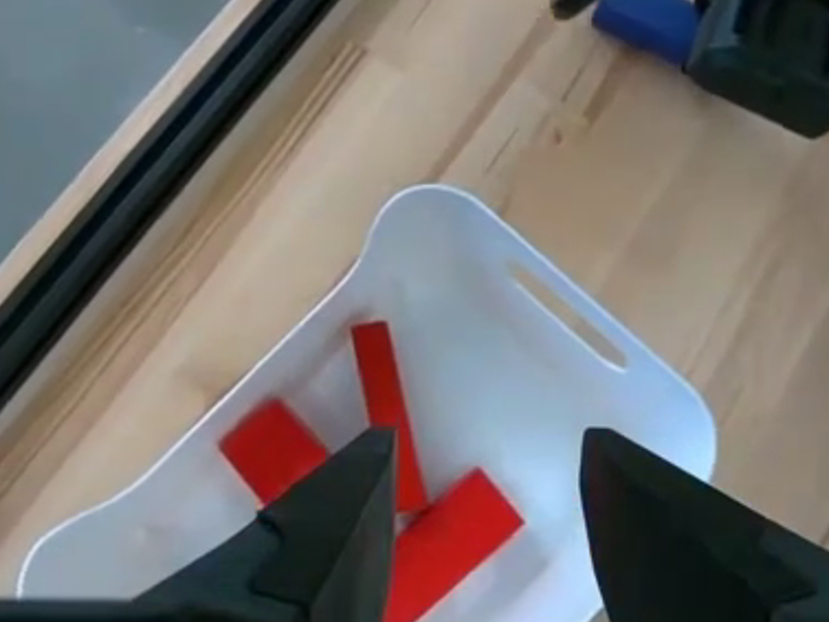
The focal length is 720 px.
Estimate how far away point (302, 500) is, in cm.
7.9
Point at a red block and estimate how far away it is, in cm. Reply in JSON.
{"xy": [383, 398], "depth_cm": 30.2}
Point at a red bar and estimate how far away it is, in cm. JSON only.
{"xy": [271, 447], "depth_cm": 27.4}
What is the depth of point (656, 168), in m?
0.33
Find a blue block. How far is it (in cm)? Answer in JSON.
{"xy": [643, 14], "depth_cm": 33.7}
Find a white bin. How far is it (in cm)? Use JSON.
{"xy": [511, 385], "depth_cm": 30.9}
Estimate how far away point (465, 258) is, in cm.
32.3
